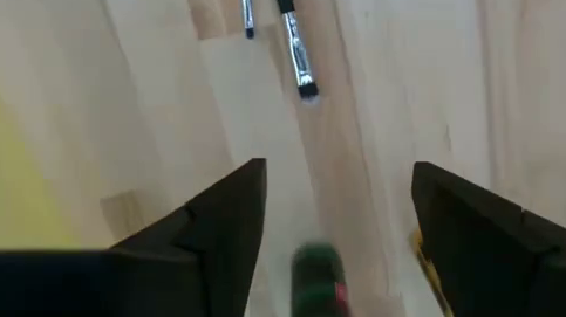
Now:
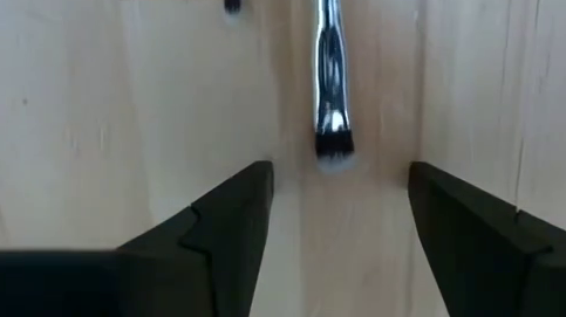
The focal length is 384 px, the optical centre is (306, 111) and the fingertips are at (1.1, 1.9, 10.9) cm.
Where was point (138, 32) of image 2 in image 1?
[209, 55]
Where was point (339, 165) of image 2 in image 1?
[313, 101]
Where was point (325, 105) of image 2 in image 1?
[300, 73]
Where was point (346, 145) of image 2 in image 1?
[314, 91]
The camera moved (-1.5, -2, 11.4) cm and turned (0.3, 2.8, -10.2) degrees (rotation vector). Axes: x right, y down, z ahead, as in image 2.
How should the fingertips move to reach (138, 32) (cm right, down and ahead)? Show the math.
Same point in image 1: (209, 55)
Lens distortion: small
Without the rotation = (209, 55) rotated by (-0.3, -2.8, 10.2) degrees = (200, 38)
Shift in x = 200 - 138 = 62 px
Pixels from centre = 200 - 306 = -106 px
Depth = (focal length * move right - pixels from centre * move ahead) / shift = (384 * (-1.5) - (-106) * 11.4) / 62 = (-576 - (-1208.4)) / 62 = 632.4 / 62 = 10.2 cm
Right of the camera = (x - centre x) * depth / focal length = (138 - 306) * 10.2 / 384 = -4.5 cm
Down from the camera = (y - centre y) * depth / focal length = (32 - 111) * 10.2 / 384 = -2.1 cm
From the fingertips = (right, down, depth) - fingertips = (-4.5, -2.1, 10.2) - (1.1, 1.9, 10.9) = (-5.6, -4.0, -0.7) cm
Between the fingers? no
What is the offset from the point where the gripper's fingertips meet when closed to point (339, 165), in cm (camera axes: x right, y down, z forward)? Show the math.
Same point in image 1: (313, 101)
Lens distortion: small
Without the rotation = (313, 101) rotated by (-0.3, -2.8, 10.2) degrees = (296, 103)
Shift in y = 103 - 165 = -62 px
Pixels from centre = 103 - 111 = -8 px
Depth = (focal length * move down - pixels from centre * move ahead) / shift = (384 * (-2) - (-8) * 11.4) / (-62) = (-768 - (-91.2)) / (-62) = -676.8 / (-62) = 10.9 cm
Right of the camera = (x - centre x) * depth / focal length = (339 - 306) * 10.9 / 384 = 0.9 cm
Down from the camera = (y - centre y) * depth / focal length = (165 - 111) * 10.9 / 384 = 1.5 cm
From the fingertips = (right, down, depth) - fingertips = (0.9, 1.5, 10.9) - (1.1, 1.9, 10.9) = (-0.2, -0.4, 0.0) cm
Between the fingers? yes
